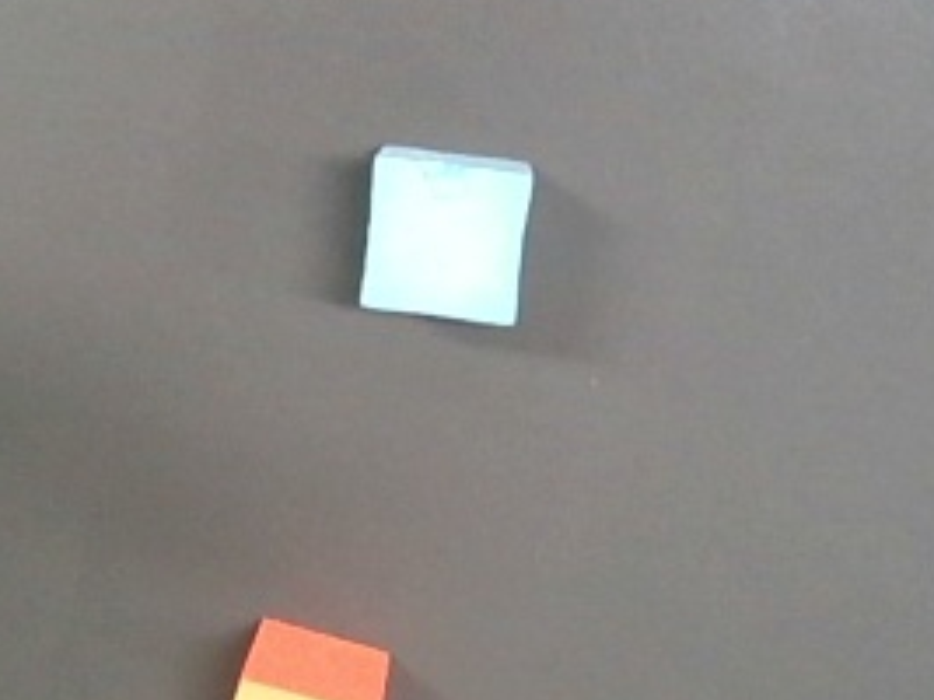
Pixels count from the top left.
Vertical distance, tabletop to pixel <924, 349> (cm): 0
